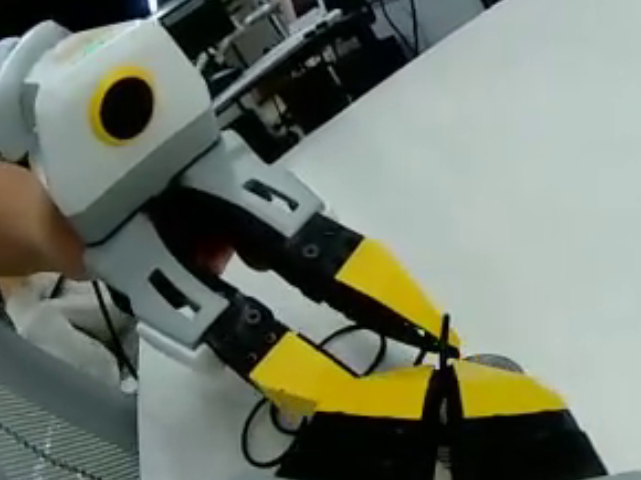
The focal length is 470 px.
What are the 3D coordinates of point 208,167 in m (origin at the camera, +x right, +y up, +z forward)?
(-0.047, 0.028, 0.190)

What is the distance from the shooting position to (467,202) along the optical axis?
0.26m

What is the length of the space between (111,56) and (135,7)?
5.45 meters

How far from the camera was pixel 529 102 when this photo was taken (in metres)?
0.31

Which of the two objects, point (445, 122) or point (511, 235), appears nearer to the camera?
point (511, 235)

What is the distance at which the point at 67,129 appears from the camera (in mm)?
137

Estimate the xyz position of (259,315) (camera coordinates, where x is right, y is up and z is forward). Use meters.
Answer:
(-0.020, -0.024, 0.150)

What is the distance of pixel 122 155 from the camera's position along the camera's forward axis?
0.509ft

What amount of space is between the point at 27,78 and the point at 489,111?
0.32 meters

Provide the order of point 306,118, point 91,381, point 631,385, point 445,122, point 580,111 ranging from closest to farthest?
point 631,385 < point 580,111 < point 91,381 < point 445,122 < point 306,118

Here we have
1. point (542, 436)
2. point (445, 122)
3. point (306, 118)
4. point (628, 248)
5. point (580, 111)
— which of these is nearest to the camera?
point (542, 436)

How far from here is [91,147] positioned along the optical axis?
145 millimetres

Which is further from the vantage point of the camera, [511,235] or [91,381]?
[91,381]

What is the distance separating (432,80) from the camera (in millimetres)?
496

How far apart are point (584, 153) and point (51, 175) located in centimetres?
25.1

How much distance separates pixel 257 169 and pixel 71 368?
0.25 meters

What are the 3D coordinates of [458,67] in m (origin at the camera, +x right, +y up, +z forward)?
(0.151, 0.191, 0.479)

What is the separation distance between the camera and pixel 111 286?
16.4 cm

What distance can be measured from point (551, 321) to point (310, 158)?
40.0 centimetres

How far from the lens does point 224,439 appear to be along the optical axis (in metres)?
0.23

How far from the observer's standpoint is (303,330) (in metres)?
0.26
